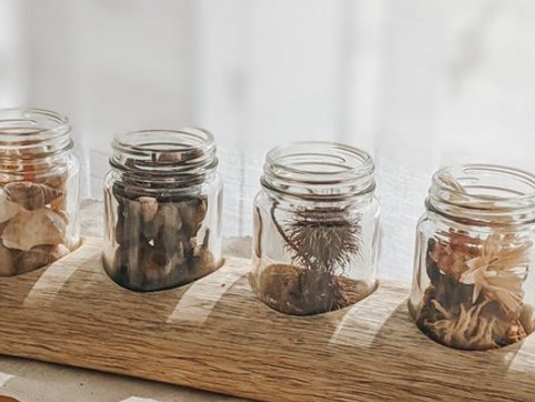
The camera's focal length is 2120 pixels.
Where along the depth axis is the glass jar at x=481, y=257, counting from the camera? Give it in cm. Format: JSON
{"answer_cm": 84.2}
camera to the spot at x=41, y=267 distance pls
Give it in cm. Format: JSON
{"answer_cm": 93.3}
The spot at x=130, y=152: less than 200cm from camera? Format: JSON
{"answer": true}
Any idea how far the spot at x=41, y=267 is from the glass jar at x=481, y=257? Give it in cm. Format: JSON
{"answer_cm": 20.0}
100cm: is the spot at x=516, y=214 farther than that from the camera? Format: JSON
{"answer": false}
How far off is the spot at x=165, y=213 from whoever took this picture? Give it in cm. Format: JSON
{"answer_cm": 89.8}
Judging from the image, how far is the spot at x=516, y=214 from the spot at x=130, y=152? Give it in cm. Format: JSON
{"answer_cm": 16.5}
